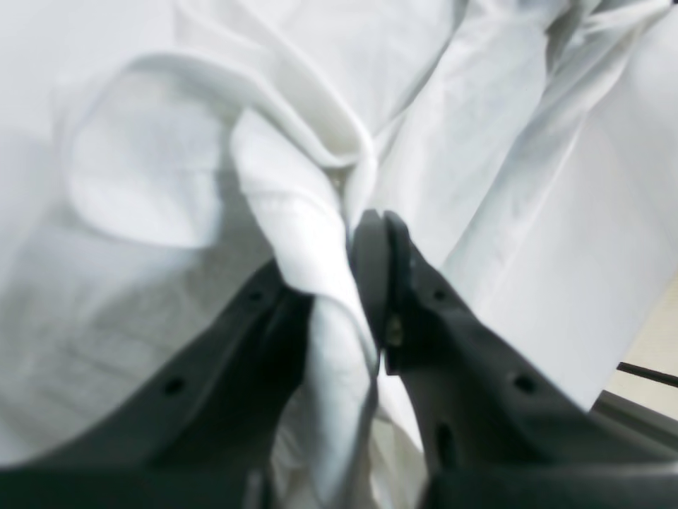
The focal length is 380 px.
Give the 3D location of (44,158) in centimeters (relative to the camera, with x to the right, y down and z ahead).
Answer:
(-12.1, -4.0, 16.1)

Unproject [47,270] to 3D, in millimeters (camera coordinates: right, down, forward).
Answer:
(-121, 7, 163)

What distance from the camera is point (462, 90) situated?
176mm

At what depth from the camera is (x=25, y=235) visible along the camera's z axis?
0.529 ft

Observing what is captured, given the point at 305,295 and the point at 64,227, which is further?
the point at 64,227

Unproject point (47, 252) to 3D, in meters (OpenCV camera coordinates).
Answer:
(-0.120, -0.001, 0.162)

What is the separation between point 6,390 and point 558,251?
269 millimetres

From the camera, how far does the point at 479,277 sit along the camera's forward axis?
193 millimetres

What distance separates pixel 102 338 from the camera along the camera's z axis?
0.168 meters

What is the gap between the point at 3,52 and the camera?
159mm

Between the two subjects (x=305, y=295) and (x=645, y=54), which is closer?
(x=305, y=295)

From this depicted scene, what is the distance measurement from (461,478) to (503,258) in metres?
0.172

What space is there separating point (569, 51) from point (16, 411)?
0.311 metres

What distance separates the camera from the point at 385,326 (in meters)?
0.095

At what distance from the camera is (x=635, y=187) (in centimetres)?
21.2

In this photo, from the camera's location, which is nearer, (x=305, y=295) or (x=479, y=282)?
(x=305, y=295)

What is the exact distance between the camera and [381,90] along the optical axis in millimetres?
181

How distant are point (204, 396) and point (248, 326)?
0.018m

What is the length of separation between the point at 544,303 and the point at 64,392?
0.234 meters

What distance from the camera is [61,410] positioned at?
0.549 ft
